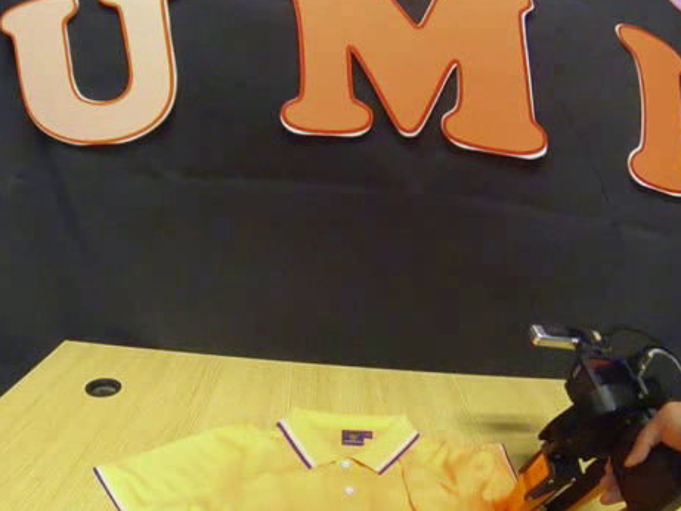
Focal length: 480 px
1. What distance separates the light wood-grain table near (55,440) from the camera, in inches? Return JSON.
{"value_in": 18.2}
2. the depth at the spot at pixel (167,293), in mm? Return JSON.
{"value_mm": 703}
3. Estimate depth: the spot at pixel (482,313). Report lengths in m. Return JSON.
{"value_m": 0.707}
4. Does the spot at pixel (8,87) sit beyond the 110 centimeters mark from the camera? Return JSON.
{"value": false}
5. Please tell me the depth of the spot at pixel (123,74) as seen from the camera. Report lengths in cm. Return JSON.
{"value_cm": 60.1}
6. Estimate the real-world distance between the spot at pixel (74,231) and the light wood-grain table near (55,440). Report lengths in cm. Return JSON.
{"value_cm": 38.9}
